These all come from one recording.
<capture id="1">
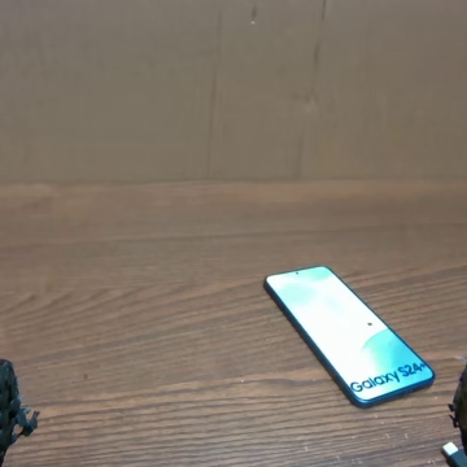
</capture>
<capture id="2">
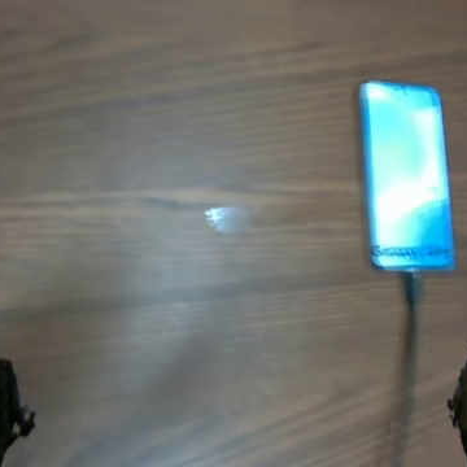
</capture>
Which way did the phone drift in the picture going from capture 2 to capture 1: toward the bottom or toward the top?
toward the bottom
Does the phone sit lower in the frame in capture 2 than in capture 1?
no
